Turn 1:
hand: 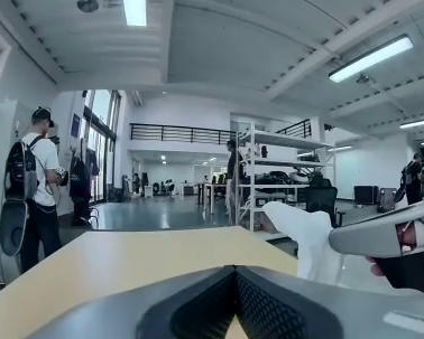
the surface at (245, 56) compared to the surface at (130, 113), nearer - The surface at (245, 56).
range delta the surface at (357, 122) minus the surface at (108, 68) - 1.44 m.
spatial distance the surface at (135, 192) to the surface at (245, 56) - 4.44 m.
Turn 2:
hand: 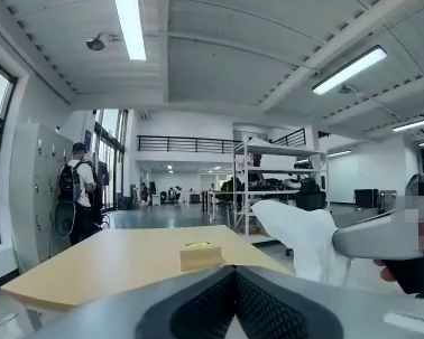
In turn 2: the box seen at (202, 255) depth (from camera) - 0.60 m.
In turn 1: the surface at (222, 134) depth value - 5.07 m.
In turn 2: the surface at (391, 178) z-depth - 3.66 m.
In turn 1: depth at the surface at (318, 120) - 3.36 m.
